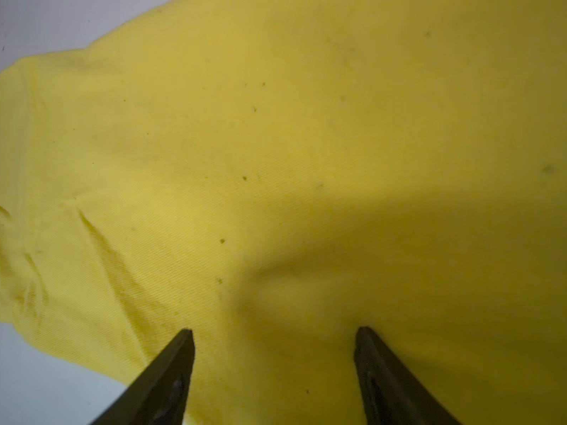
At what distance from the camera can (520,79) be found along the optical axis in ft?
0.281

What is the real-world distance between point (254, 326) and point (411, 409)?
0.068m

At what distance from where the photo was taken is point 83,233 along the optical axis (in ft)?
0.511

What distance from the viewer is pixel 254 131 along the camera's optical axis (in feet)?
0.382

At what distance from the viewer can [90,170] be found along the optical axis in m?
0.157

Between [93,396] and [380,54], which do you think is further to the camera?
[93,396]

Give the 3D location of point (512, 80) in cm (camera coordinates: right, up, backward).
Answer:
(7.9, 4.3, -8.6)

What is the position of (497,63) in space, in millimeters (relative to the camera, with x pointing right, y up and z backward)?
(76, 49, -88)

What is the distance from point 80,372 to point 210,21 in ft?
0.749

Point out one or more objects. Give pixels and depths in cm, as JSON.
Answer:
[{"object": "fabric", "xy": [295, 147], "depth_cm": 11.0}]

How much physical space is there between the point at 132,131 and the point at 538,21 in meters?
0.195

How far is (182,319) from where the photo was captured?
0.419 ft

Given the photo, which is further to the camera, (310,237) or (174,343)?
(310,237)

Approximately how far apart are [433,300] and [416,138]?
0.057m

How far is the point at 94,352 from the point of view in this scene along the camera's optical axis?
148mm

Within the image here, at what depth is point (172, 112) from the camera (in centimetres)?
13.5

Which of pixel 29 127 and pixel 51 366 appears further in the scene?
pixel 29 127

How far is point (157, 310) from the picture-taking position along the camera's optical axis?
0.433ft
